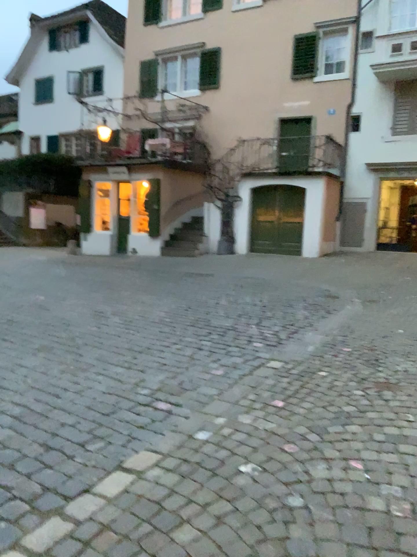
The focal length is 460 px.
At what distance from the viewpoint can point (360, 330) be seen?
4.94 metres

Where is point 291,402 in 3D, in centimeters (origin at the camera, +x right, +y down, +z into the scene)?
(55, 86, 305)

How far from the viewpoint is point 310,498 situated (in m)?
2.01

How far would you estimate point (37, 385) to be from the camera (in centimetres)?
333

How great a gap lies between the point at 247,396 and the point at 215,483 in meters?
1.07

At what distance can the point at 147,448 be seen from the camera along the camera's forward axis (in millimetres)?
2463

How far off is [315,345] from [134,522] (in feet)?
9.35

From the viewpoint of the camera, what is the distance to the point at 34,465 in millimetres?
2301

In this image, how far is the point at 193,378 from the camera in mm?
3533

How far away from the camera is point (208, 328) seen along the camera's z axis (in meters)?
5.00

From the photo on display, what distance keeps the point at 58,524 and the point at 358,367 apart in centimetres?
262

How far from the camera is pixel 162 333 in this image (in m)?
4.80

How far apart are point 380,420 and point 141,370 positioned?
1.84 meters

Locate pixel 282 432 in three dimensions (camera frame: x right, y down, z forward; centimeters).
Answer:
(42, 91, 262)

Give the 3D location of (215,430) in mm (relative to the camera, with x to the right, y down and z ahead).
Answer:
(42, 911, 2656)

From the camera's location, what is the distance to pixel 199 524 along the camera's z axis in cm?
187

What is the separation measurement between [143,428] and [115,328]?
2.30 metres
